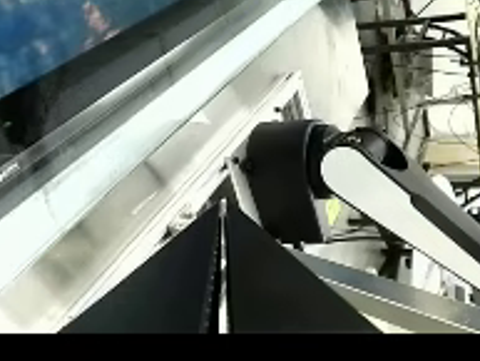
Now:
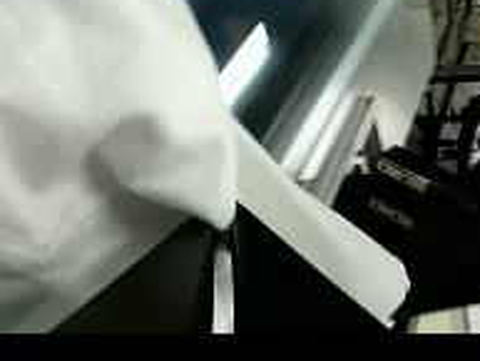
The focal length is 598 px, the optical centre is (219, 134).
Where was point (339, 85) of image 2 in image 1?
[256, 40]
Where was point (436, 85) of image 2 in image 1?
hidden
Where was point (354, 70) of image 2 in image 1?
[274, 37]
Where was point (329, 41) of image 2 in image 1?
out of view
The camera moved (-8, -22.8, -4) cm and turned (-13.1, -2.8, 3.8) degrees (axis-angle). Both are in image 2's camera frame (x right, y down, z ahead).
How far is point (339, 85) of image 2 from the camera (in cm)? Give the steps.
Match in image 1: (256, 40)
Lens distortion: small
Without the rotation = (256, 40) rotated by (13.1, 2.8, -3.8) degrees = (277, -112)
Parallax in y = -112 − 85 = -197 px
Pixels from centre = -112 − 134 = -246 px
Depth = (focal length × move down − pixels from centre × move ahead) ÷ parallax = (598 × (-22.8) − (-246) × (-4)) ÷ (-197) = (-13634.4 − 984) ÷ (-197) = -14618.4 ÷ (-197) = 74.2 cm
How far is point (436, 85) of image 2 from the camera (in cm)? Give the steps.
Match in image 1: hidden, so can't triangulate
Depth by eye ≈ 348.6 cm
